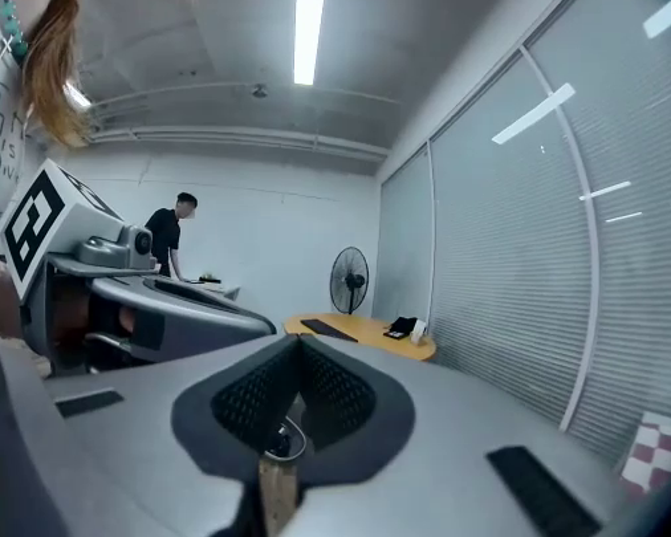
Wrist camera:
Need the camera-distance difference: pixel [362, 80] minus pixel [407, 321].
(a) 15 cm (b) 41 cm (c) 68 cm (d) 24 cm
(b)
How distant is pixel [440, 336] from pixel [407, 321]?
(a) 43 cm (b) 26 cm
(b)
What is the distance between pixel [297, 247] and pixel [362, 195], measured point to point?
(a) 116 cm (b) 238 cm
(a)
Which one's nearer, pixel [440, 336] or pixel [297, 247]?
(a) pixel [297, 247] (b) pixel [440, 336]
(b)
